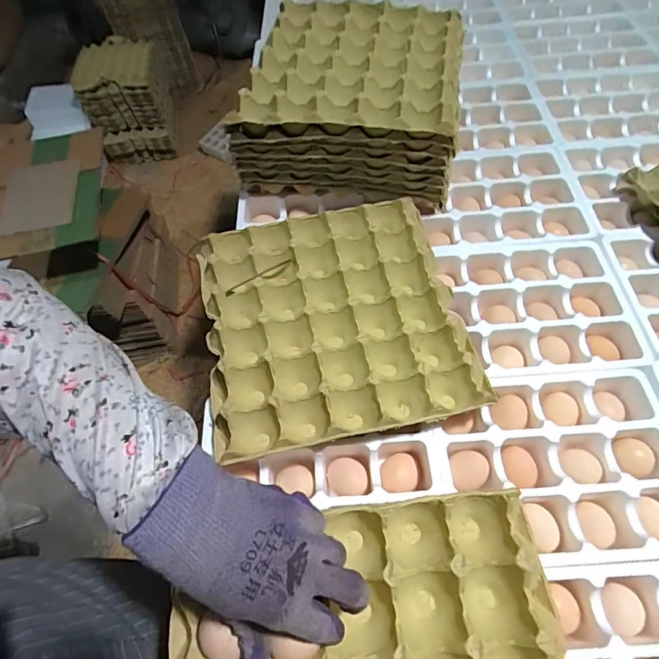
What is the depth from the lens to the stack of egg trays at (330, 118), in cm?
62.2
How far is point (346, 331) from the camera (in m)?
0.48
